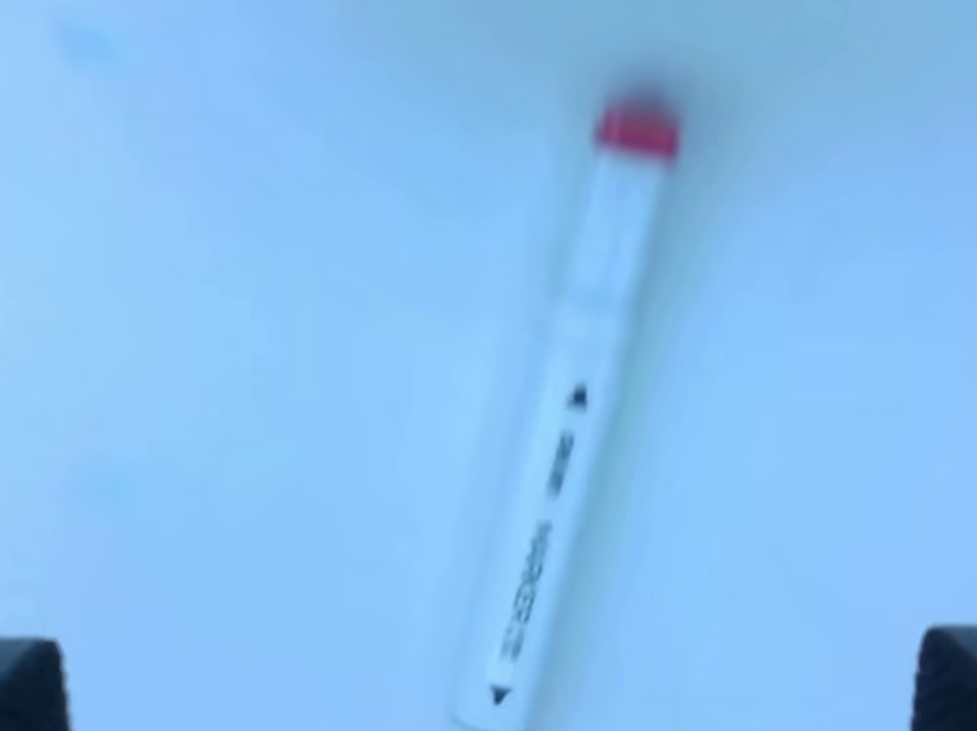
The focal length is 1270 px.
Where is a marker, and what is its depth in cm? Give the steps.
Location: (566, 409)
Edge pixels: (515, 476), (585, 494)
Span in the image = √((585 − 515)² + (494 − 476)²) = 72 px
Real span ≈ 1.3 cm
Depth = focal length × real span ÷ span in the image = 1270 × 1.3 ÷ 72 = 22.9 cm
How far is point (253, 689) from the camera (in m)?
0.273
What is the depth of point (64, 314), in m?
0.238
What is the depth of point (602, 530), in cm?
25.3
